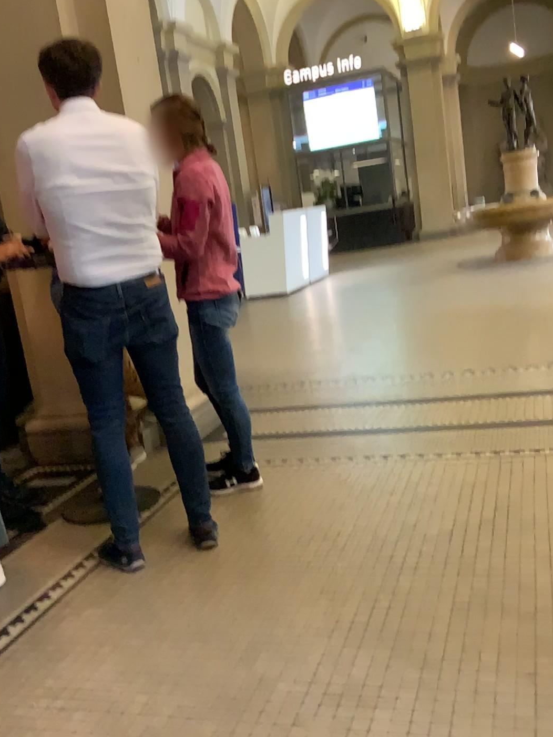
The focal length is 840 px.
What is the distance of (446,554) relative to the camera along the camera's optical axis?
2.69 metres

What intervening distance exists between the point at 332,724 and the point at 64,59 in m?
2.17

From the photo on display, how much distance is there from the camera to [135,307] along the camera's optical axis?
2.85 metres

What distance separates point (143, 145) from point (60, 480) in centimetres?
183

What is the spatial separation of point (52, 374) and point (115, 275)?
1.93 m

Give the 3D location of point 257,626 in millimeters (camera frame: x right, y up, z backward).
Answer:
(-54, -743, -2394)

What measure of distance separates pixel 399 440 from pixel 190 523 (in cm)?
133

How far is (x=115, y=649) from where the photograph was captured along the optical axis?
7.73ft

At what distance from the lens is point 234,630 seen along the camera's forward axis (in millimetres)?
2390

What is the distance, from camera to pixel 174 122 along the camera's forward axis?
3255 millimetres

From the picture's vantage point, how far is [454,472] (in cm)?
345

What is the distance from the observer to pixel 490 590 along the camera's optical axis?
241 centimetres

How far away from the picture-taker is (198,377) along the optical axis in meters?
3.54

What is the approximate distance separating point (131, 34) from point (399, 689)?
12.3 feet

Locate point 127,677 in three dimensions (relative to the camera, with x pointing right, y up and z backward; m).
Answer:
(-0.40, -0.82, -2.20)

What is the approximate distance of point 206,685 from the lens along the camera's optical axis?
2.11 m

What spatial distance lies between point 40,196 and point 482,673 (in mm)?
1946

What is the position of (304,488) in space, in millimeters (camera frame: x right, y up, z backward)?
(119, -502, -3506)
